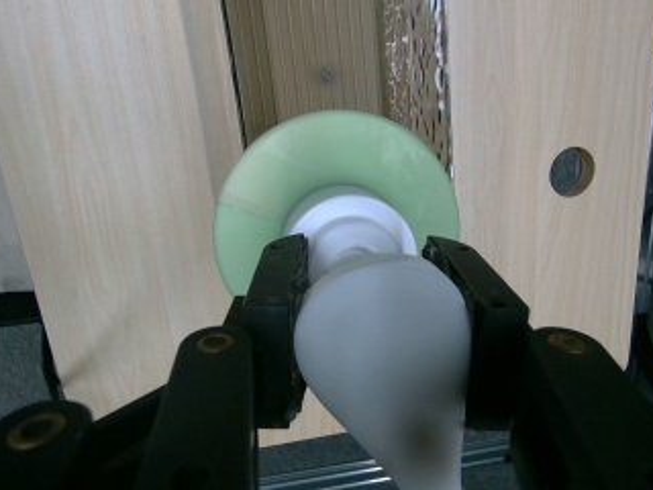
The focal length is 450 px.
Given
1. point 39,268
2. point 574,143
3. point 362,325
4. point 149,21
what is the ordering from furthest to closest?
1. point 574,143
2. point 39,268
3. point 149,21
4. point 362,325

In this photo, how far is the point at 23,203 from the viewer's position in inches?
14.58

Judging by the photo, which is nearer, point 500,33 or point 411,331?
point 411,331

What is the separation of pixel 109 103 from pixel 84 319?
0.632ft

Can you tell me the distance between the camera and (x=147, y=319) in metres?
0.41

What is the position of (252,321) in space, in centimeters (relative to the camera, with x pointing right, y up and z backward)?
(-1.3, -1.3, -7.8)

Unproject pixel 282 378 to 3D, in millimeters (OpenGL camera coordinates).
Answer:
(-8, -24, -81)

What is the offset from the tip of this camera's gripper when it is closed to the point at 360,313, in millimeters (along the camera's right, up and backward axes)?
(-3, -5, 35)

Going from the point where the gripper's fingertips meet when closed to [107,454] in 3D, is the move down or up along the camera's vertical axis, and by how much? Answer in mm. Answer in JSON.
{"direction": "down", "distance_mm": 24}

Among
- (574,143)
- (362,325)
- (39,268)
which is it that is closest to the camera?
(362,325)

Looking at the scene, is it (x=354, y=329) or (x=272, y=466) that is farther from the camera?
(x=272, y=466)

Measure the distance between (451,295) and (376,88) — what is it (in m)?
0.34

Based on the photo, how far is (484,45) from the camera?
39.5cm

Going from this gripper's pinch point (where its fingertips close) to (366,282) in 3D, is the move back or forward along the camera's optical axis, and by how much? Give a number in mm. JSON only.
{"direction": "back", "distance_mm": 35}

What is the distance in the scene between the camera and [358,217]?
0.12 metres

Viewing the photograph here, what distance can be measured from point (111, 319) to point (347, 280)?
0.39 m

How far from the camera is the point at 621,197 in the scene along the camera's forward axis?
0.45 m

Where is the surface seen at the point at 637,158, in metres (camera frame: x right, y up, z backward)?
(0.315, 0.088, -0.445)

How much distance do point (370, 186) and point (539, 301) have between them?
0.38 meters

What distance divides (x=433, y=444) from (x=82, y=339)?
411 millimetres

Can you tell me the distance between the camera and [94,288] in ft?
1.30

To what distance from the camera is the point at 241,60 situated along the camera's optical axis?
365mm

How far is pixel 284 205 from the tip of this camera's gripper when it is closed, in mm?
61

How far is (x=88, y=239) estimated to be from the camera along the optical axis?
15.16 inches

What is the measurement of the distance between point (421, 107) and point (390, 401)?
0.34 meters

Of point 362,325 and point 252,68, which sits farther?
point 252,68

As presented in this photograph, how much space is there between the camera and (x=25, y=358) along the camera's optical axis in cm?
104.6
